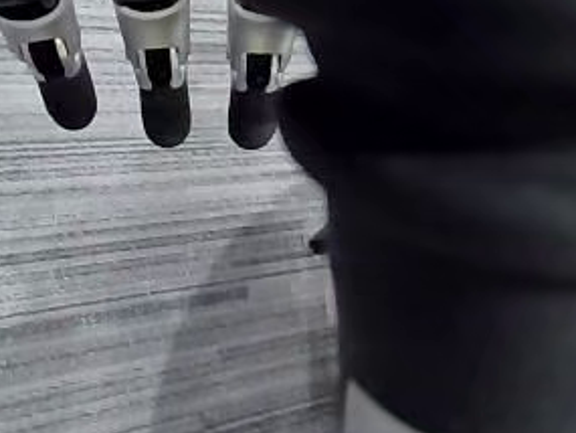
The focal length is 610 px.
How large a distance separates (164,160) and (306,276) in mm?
185

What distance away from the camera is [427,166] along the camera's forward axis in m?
0.061

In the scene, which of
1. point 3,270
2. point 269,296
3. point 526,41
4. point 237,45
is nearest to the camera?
point 526,41

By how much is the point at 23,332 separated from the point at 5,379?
0.133 feet

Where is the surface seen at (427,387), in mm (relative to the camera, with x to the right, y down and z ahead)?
(15, 19, 71)

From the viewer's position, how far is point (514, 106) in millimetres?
57

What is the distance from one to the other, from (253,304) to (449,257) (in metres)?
0.540

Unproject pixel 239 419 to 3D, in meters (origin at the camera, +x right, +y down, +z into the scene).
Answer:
(-0.046, 0.188, 0.562)

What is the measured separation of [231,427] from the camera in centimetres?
55.6

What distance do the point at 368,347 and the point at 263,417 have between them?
1.735ft

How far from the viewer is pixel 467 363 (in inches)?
2.69

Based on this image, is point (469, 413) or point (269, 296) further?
point (269, 296)

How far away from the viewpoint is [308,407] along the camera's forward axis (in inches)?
23.55

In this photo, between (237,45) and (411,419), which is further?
(237,45)

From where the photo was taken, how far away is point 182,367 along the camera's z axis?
1.794 feet

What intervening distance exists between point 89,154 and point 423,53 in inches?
20.96

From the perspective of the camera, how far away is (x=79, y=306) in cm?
51.4

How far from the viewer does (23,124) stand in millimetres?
525

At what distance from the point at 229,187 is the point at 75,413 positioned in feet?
0.857

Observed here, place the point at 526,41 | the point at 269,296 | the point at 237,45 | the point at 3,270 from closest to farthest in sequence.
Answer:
the point at 526,41
the point at 237,45
the point at 3,270
the point at 269,296

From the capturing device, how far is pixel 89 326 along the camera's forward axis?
51.4cm

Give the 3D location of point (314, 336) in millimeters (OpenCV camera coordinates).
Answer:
(24, 120, 619)
